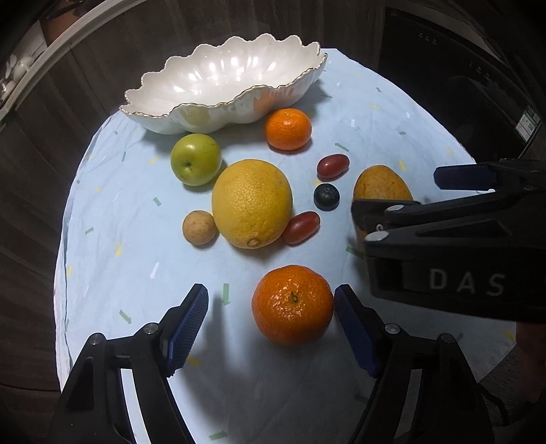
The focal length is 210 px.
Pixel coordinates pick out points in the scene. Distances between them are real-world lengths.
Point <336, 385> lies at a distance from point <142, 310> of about 15.2 centimeters.
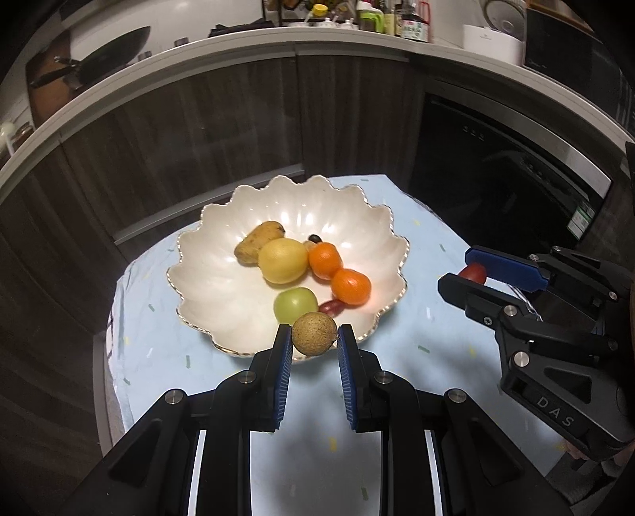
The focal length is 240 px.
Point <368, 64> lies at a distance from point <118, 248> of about 85.1 centimeters.
